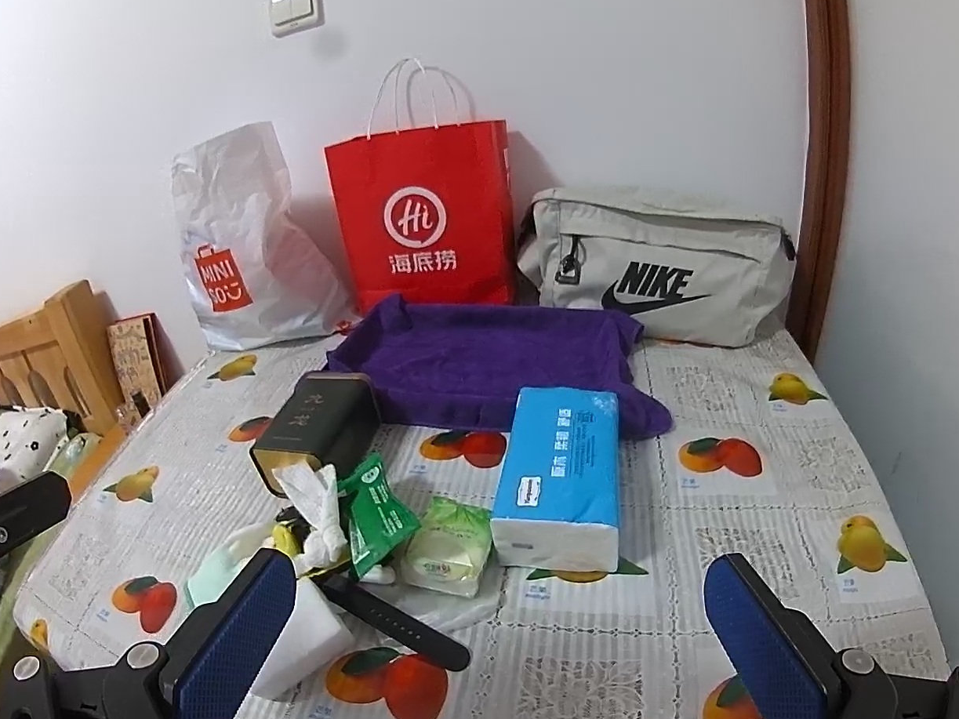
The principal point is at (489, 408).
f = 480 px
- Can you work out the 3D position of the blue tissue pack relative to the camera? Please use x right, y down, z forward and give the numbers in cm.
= (3.5, 6.9, 31.8)
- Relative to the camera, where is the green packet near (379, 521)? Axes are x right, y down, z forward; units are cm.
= (-8.6, 7.4, 32.8)
